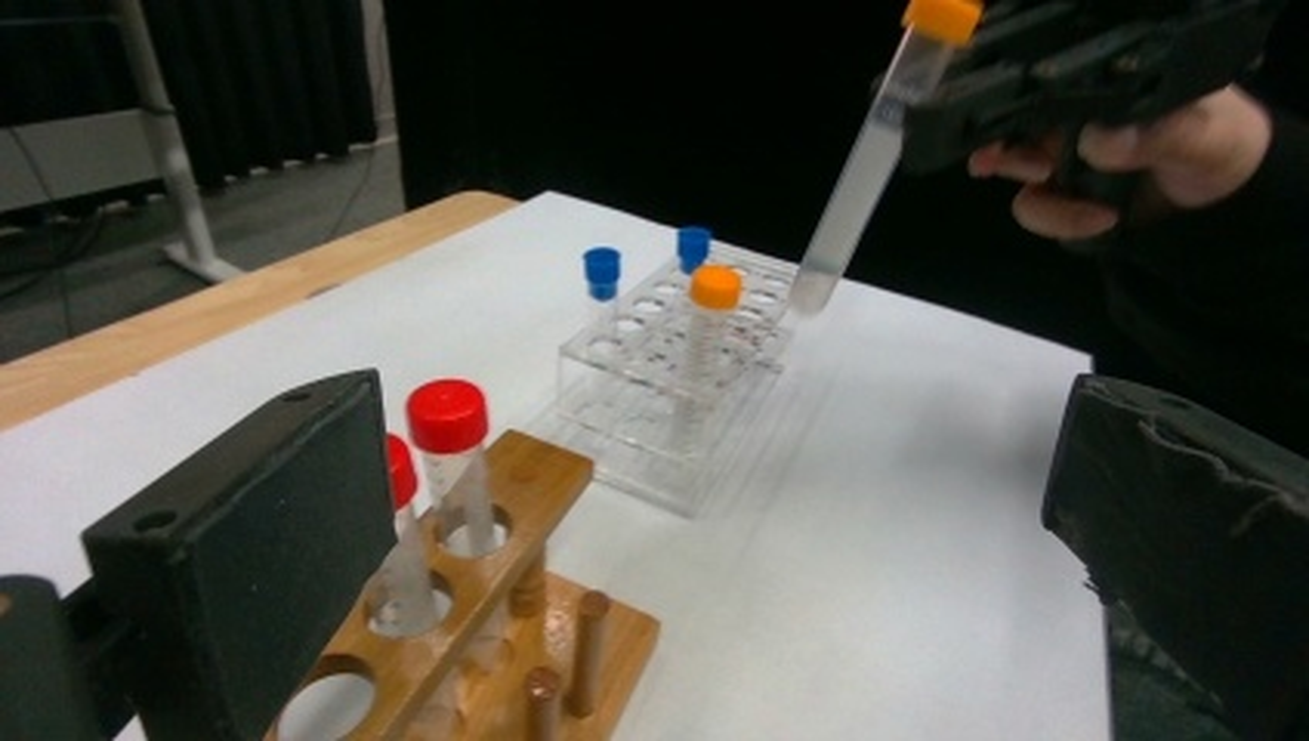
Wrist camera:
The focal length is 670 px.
Q: How much is the width of the red cap at [449, 402]? Tell me briefly.
A: The red cap at [449, 402]: about 1.9 cm.
Q: For this image, determine the depth of the red cap at [449, 402]. Tell me briefly.
A: Around 17.5 cm.
Q: Tell me the distance from the camera to the blue cap at [693, 236]. Tell me briefly.
A: Depth: 32.3 cm.
